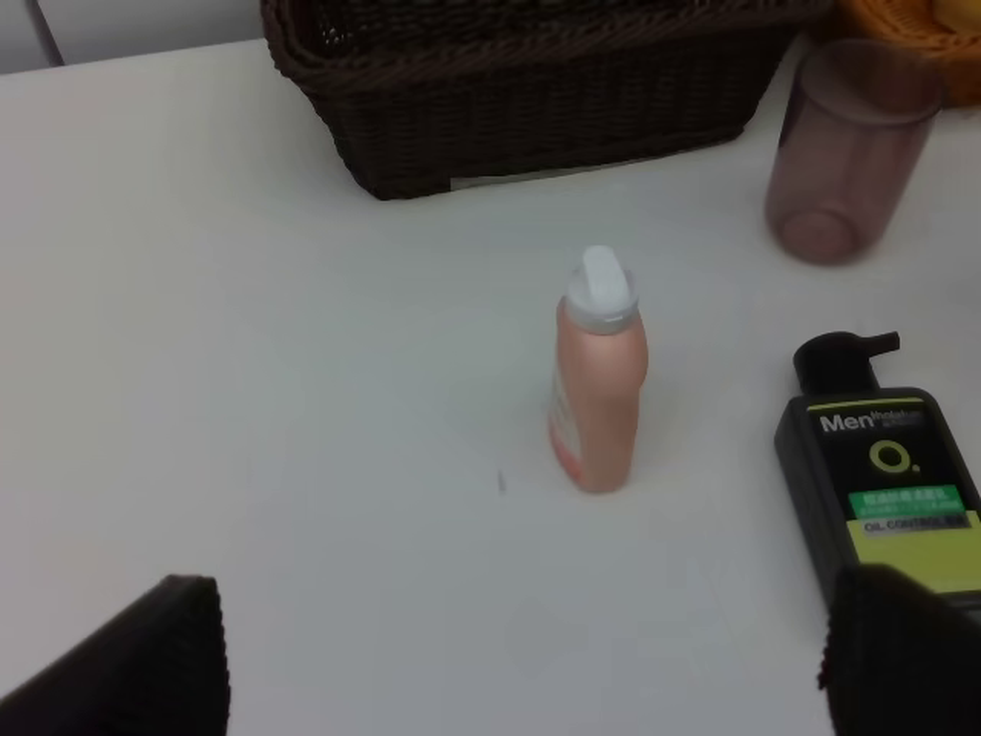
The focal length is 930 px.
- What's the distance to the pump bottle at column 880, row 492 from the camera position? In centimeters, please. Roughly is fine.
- 37 cm.
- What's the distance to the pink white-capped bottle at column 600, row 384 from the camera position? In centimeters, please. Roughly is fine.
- 36 cm.
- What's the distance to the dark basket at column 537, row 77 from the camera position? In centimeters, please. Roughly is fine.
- 47 cm.
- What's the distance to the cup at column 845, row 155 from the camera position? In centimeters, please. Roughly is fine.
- 43 cm.
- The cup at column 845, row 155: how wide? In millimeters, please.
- Somewhere near 63 mm.
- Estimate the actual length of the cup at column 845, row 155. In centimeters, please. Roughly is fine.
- My estimate is 11 cm.
